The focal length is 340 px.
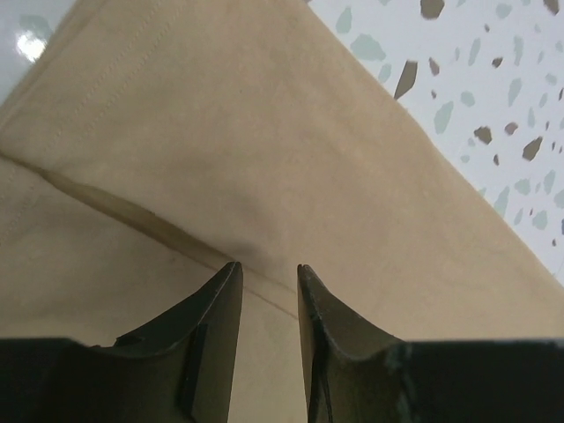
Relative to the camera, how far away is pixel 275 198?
0.174 metres

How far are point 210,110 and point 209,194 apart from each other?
0.123 feet

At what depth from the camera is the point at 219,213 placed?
0.535 ft

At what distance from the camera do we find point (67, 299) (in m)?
0.141

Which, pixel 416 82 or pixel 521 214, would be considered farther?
pixel 521 214

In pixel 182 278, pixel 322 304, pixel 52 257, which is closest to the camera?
pixel 322 304

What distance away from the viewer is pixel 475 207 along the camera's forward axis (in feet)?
0.794

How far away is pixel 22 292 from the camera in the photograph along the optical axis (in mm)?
134

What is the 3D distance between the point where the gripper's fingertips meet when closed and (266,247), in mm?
30

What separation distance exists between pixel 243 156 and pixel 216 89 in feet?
0.105

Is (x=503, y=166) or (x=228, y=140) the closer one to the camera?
(x=228, y=140)

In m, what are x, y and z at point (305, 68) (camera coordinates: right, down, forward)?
(0.009, -0.072, 0.169)

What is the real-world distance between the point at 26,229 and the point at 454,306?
0.261m

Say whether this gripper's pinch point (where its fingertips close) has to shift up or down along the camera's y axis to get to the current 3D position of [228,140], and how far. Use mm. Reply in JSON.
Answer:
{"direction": "up", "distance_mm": 58}

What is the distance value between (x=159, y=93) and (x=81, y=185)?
0.049 m

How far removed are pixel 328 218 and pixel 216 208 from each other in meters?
0.063

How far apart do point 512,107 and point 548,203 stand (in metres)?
0.096

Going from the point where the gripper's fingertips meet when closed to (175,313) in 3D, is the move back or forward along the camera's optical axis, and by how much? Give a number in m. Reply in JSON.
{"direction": "back", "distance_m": 0.059}

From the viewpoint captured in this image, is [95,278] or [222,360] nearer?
[222,360]

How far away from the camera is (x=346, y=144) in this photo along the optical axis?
0.612 feet

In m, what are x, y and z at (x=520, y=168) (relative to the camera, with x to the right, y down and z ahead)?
(0.176, -0.034, 0.257)

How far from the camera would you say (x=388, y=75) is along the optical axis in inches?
7.51

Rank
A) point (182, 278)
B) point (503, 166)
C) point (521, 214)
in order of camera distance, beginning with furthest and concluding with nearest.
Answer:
1. point (521, 214)
2. point (503, 166)
3. point (182, 278)

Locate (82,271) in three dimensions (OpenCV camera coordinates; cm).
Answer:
(-8.6, 2.4, 14.2)

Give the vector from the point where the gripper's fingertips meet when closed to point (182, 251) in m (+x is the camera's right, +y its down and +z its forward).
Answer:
(-0.040, -0.007, 0.011)

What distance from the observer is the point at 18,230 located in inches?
5.12

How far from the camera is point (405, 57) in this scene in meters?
0.194
